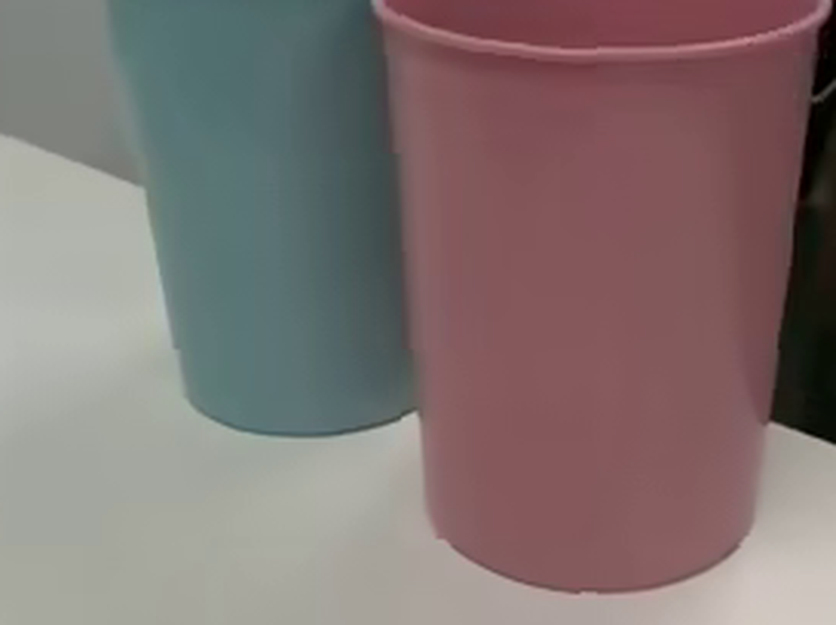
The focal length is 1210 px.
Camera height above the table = 0.32 meters.
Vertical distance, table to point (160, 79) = 0.17 meters.
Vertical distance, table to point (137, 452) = 0.00 meters.
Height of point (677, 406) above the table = 0.08 meters.
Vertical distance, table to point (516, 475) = 0.05 meters.
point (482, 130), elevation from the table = 0.19 meters.
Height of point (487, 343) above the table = 0.11 meters.
